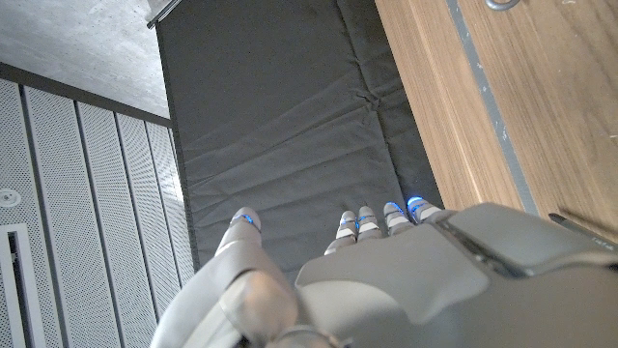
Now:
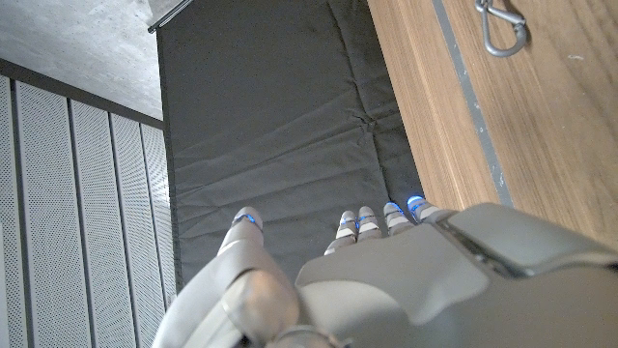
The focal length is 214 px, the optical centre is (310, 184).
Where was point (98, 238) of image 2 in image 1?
[115, 231]
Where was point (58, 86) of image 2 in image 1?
[64, 89]
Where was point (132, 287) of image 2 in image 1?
[150, 276]
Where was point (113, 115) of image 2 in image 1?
[118, 115]
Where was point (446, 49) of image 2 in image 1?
[448, 14]
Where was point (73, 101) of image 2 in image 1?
[80, 104]
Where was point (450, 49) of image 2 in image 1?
[452, 13]
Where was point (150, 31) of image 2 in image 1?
[149, 26]
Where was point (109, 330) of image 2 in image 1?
[134, 322]
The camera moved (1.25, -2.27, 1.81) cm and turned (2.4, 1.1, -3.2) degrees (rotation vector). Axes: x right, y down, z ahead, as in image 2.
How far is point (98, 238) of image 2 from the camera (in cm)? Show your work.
Same point in image 1: (115, 231)
Lens distortion: small
With the camera's turn undone = (115, 231) rotated by (-2.4, -1.1, 3.2) degrees = (103, 230)
Parallax in y = 230 - 238 = -8 px, too small to triangulate
Depth ≈ 114.6 cm
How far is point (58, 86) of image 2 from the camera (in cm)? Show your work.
Same point in image 1: (64, 89)
Lens distortion: small, but non-square pixels can throw off triangulation
Depth ≈ 114.5 cm
